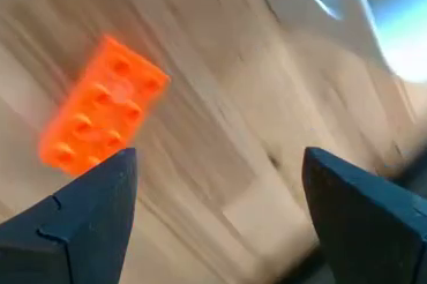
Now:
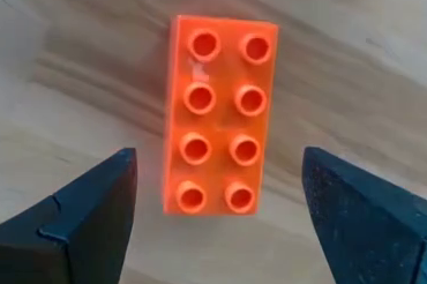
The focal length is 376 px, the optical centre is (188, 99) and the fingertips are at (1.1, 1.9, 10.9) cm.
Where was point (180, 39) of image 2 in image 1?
[105, 55]
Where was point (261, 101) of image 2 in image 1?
[138, 117]
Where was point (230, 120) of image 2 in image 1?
[112, 120]
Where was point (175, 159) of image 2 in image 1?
[65, 127]
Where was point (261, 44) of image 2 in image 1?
[155, 85]
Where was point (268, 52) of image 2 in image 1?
[156, 91]
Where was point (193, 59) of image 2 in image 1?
[108, 72]
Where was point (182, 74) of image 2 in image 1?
[98, 78]
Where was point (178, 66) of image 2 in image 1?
[97, 71]
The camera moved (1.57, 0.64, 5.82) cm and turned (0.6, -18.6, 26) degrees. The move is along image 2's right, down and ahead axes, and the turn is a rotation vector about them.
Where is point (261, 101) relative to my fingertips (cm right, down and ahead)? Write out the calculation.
Same point in image 1: (138, 117)
Lens distortion: small, but the parallax is too slight for a reliable depth
Estimated depth ≈ 11.8 cm
Right of the camera = (x - centre x) * depth / focal length = (261 - 188) * 11.8 / 376 = 2.3 cm
Down from the camera = (y - centre y) * depth / focal length = (101 - 99) * 11.8 / 376 = 0.1 cm
From the fingertips = (right, down, depth) - fingertips = (2.3, 0.1, 11.8) - (1.1, 1.9, 10.9) = (1.2, -1.8, 0.9) cm
If I closed now, would that point be between the fingertips? maybe
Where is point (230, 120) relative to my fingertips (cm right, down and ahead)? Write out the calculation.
Same point in image 1: (112, 120)
Lens distortion: small
With the camera's turn undone = (112, 120) rotated by (-0.6, 18.6, -26) degrees = (249, 127)
Disparity in x = 249 - 230 = 19 px
Pixels from centre = 249 - 188 = 61 px
Depth = (focal length * move right - pixels from centre * move ahead) / disparity = (376 * 1.57 - 61 * 5.82) / 19 = (590.32 - 355.02) / 19 = 235.3 / 19 = 12.4 cm
Right of the camera = (x - centre x) * depth / focal length = (230 - 188) * 12.4 / 376 = 1.4 cm
Down from the camera = (y - centre y) * depth / focal length = (120 - 99) * 12.4 / 376 = 0.7 cm
From the fingertips = (right, down, depth) - fingertips = (1.4, 0.7, 12.4) - (1.1, 1.9, 10.9) = (0.3, -1.2, 1.5) cm
If I closed now, would that point be between the fingertips? no
